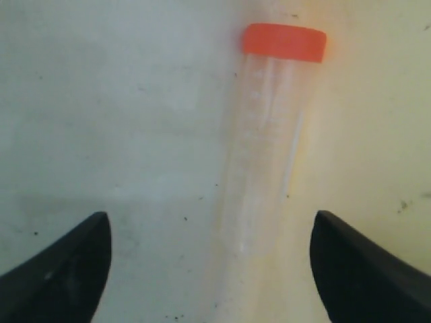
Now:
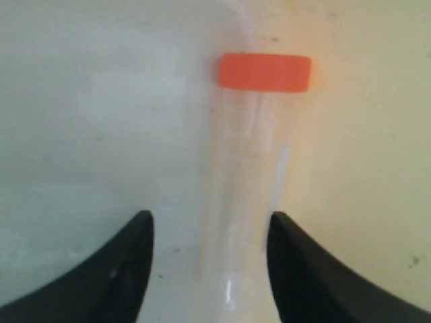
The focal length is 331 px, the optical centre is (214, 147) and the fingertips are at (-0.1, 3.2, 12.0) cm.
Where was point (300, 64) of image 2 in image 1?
[318, 37]
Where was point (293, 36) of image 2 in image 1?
[312, 15]
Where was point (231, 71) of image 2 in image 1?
[258, 38]
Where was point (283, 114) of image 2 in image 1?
[300, 82]
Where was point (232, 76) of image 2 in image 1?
[259, 42]
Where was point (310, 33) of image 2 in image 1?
[328, 13]
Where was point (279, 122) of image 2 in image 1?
[296, 89]
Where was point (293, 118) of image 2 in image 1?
[309, 87]
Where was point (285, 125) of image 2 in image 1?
[301, 92]
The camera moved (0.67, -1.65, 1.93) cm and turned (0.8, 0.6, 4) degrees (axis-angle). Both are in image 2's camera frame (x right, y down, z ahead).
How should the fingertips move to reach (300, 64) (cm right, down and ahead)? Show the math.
In image 1: (318, 37)
Lens distortion: small
Corrected for the turn = (318, 37) rotated by (-0.8, -0.6, -4) degrees = (306, 36)
Parallax in y = 36 - 64 = -28 px
Pixels from centre = 36 - 147 = -111 px
Depth = (focal length · move down - pixels from centre · move ahead) / parallax = (331 · (-1.65) - (-111) · 1.93) / (-28) = (-546.15 - (-214.23)) / (-28) = -331.92 / (-28) = 11.9 cm
Right of the camera = (x - centre x) · depth / focal length = (300 - 214) · 11.9 / 331 = 3.1 cm
Down from the camera = (y - centre y) · depth / focal length = (64 - 147) · 11.9 / 331 = -3.0 cm
From the fingertips = (right, down, depth) - fingertips = (3.1, -3.0, 11.9) - (-0.1, 3.2, 12.0) = (3.2, -6.2, -0.1) cm
Between the fingers? no
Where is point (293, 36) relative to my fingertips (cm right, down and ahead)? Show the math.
In image 1: (312, 15)
Lens distortion: small
Corrected for the turn = (312, 15) rotated by (-0.8, -0.6, -4) degrees = (299, 14)
Parallax in y = 14 - 36 = -22 px
Pixels from centre = 14 - 147 = -133 px
Depth = (focal length · move down - pixels from centre · move ahead) / parallax = (331 · (-1.65) - (-133) · 1.93) / (-22) = (-546.15 - (-256.69)) / (-22) = -289.46 / (-22) = 13.2 cm
Right of the camera = (x - centre x) · depth / focal length = (293 - 214) · 13.2 / 331 = 3.2 cm
Down from the camera = (y - centre y) · depth / focal length = (36 - 147) · 13.2 / 331 = -4.4 cm
From the fingertips = (right, down, depth) - fingertips = (3.2, -4.4, 13.2) - (-0.1, 3.2, 12.0) = (3.3, -7.6, 1.2) cm
Between the fingers? no
